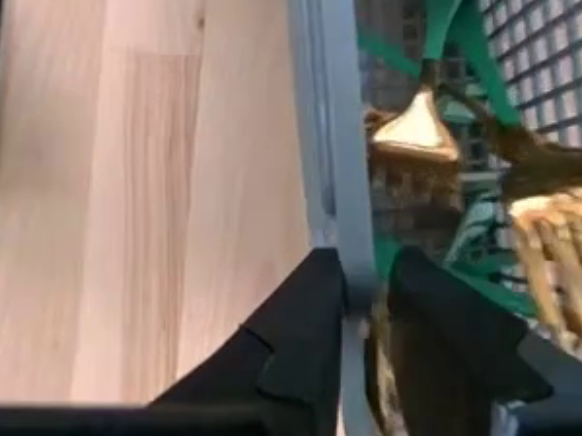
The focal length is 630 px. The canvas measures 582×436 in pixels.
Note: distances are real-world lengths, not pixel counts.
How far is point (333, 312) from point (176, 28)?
247 mm

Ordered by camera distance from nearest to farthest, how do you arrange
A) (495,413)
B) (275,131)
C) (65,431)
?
(65,431) < (495,413) < (275,131)

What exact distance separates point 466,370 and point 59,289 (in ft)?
0.85

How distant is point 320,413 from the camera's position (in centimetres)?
6.5

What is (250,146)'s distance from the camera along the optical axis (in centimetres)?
29.6

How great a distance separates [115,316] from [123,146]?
78 millimetres

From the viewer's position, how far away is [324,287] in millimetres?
86

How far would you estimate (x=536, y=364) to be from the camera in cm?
6.4

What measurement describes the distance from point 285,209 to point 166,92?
7.9 centimetres

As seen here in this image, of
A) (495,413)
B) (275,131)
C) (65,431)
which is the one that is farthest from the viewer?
(275,131)

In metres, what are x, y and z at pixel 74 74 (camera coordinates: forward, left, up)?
(0.296, 0.102, 0.068)

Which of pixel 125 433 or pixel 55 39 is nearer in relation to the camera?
pixel 125 433

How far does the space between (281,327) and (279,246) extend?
0.22 metres

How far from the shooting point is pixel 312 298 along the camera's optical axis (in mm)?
81

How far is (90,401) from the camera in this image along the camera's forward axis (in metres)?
0.29

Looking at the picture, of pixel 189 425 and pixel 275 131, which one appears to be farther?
pixel 275 131

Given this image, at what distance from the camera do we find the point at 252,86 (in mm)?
296

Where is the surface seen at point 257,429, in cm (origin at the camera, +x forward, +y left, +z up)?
(3.5, 0.2, -1.1)

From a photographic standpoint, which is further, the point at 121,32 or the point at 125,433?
the point at 121,32

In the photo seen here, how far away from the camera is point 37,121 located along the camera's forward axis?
29.6 centimetres

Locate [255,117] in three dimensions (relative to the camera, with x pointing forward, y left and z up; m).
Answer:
(0.296, 0.016, 0.048)

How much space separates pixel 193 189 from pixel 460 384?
0.24 m

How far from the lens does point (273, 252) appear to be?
29.5cm
